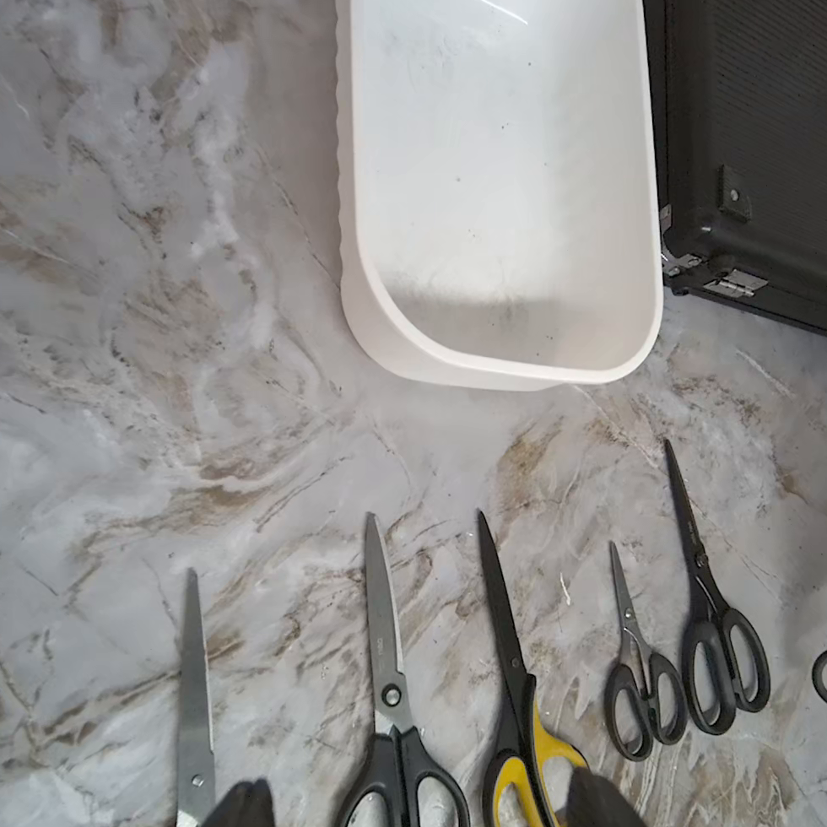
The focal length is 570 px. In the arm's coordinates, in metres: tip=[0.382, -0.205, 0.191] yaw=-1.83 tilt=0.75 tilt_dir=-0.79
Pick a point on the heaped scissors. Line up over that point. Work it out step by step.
Heaped scissors: at (397, 769)
Spot straight below the gripper: (257, 665)
Offset right in the image: about 0.065 m
Offset up in the image: about -0.047 m
Image right, in the arm's axes = (cos(yaw), sin(yaw)) = (cos(-1.83), sin(-1.83)) = (-0.256, -0.967)
Image up, in the arm's axes = (-sin(yaw), cos(yaw)) = (0.967, -0.256)
Move = offset right * image right + offset up * image up = 0.065 * (-0.256, -0.967) + (-0.047) * (0.967, -0.256) = (-0.062, -0.051) m
Goal = tip + move = (0.382, -0.205) + (-0.062, -0.051) = (0.320, -0.256) m
Distance to move = sqrt((-0.062)^2 + (-0.051)^2) = 0.080 m
Already lined up (within 0.02 m)? 0.080 >= 0.02, so no
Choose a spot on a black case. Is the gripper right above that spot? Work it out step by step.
Black case: at (813, 227)
Spot straight below the gripper: (257, 665)
Offset right in the image: about 0.313 m
Offset up in the image: about 0.235 m
Image right, in the arm's axes = (cos(yaw), sin(yaw)) = (cos(-1.83), sin(-1.83)) = (-0.256, -0.967)
Image up, in the arm's axes = (-sin(yaw), cos(yaw)) = (0.967, -0.256)
Move = offset right * image right + offset up * image up = 0.313 * (-0.256, -0.967) + 0.235 * (0.967, -0.256) = (0.147, -0.363) m
Goal = tip + move = (0.382, -0.205) + (0.147, -0.363) = (0.529, -0.568) m
Distance to move = sqrt(0.147^2 + (-0.363)^2) = 0.392 m
Lined up (within 0.02 m)? 0.392 >= 0.02, so no
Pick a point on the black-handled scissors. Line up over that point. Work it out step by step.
Black-handled scissors: at (712, 618)
Spot straight below the gripper: (257, 665)
Offset right in the image: about 0.280 m
Offset up in the image: about 0.011 m
Image right, in the arm's axes = (cos(yaw), sin(yaw)) = (cos(-1.83), sin(-1.83)) = (-0.256, -0.967)
Image up, in the arm's axes = (-sin(yaw), cos(yaw)) = (0.967, -0.256)
Move = offset right * image right + offset up * image up = 0.280 * (-0.256, -0.967) + 0.011 * (0.967, -0.256) = (-0.061, -0.274) m
Goal = tip + move = (0.382, -0.205) + (-0.061, -0.274) = (0.321, -0.479) m
Distance to move = sqrt((-0.061)^2 + (-0.274)^2) = 0.281 m
Already lined up (within 0.02 m)? 0.281 >= 0.02, so no
